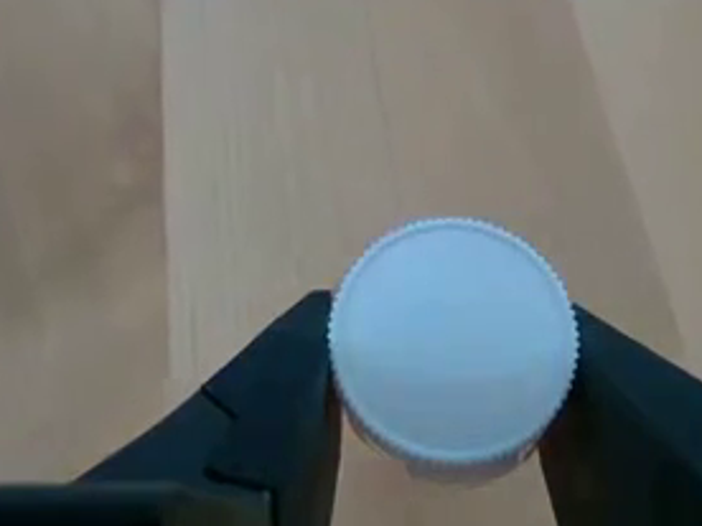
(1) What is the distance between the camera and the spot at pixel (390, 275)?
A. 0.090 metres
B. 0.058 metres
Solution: A
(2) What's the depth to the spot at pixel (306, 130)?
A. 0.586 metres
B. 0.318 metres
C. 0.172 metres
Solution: C
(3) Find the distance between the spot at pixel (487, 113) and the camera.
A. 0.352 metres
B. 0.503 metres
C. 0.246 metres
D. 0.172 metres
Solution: D
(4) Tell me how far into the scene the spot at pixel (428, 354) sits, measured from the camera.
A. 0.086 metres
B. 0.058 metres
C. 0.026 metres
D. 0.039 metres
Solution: A
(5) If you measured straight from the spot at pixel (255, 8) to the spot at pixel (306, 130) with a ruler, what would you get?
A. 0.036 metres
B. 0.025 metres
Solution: A
